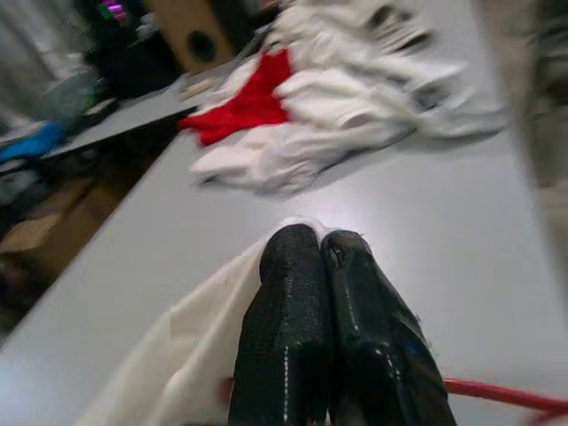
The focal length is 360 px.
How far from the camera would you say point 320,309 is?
0.064m

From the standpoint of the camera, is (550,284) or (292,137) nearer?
(550,284)

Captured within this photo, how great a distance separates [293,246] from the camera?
3.18 inches

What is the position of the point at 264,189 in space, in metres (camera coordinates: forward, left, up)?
(0.583, 0.037, 0.039)

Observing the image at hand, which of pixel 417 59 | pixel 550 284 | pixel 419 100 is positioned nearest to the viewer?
pixel 550 284

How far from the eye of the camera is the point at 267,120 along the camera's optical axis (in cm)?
75.3

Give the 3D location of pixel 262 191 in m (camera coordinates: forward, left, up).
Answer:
(0.583, 0.040, 0.036)

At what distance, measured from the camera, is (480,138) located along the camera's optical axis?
459 mm

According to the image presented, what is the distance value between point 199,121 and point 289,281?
871 mm

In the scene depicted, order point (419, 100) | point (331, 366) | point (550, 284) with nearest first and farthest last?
point (331, 366) → point (550, 284) → point (419, 100)

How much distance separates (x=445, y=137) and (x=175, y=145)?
0.653m

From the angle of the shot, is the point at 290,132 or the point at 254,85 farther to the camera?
the point at 254,85

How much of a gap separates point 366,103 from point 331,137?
0.073 metres

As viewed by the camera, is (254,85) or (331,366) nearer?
(331,366)

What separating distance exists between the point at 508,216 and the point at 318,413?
37.3cm

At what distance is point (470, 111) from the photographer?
0.442 m

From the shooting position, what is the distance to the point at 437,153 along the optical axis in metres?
0.472

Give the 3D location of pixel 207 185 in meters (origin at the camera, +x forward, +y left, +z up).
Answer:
(0.680, 0.150, 0.054)

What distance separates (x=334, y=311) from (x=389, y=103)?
1.648 feet

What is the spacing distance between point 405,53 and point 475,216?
492 mm

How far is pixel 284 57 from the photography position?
758 millimetres

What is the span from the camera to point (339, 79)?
584 millimetres

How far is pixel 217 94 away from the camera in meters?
0.960
